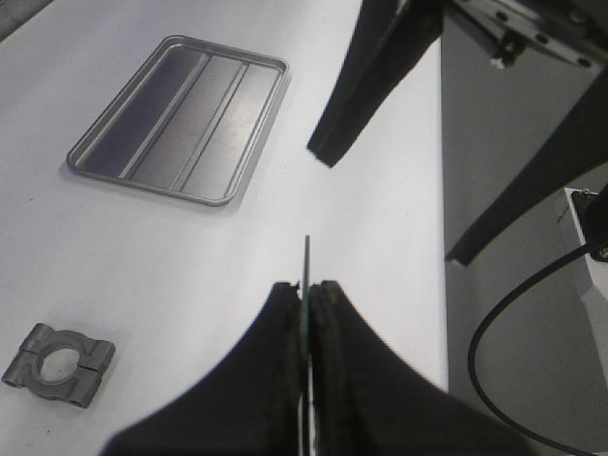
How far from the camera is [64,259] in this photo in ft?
1.151

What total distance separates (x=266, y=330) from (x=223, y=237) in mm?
290

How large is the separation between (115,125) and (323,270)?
245 mm

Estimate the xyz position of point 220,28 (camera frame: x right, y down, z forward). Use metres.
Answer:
(-0.105, -0.251, 0.588)

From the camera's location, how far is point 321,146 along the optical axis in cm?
16.1

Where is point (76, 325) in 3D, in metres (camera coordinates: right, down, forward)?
(-0.151, 0.064, 0.320)

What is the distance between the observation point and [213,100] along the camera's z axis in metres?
0.489

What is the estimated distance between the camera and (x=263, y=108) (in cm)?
49.1

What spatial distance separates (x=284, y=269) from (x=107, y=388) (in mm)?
144

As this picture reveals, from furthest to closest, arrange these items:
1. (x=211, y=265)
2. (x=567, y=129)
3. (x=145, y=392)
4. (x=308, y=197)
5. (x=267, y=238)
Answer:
(x=308, y=197), (x=267, y=238), (x=211, y=265), (x=145, y=392), (x=567, y=129)

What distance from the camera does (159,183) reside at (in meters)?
0.406

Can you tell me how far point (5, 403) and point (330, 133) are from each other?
25.9cm

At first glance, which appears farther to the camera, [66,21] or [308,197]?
[66,21]

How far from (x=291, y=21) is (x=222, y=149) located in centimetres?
27.4

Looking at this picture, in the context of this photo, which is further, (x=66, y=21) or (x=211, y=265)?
(x=66, y=21)

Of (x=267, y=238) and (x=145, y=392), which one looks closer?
(x=145, y=392)

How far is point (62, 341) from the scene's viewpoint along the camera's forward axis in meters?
0.302

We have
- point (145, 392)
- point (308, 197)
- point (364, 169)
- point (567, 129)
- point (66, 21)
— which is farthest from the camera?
point (66, 21)

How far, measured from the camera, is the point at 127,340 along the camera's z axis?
1.043ft

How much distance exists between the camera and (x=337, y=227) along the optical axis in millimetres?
403

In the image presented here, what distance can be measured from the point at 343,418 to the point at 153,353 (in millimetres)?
267

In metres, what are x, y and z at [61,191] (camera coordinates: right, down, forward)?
(-0.199, -0.030, 0.390)

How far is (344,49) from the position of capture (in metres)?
0.592
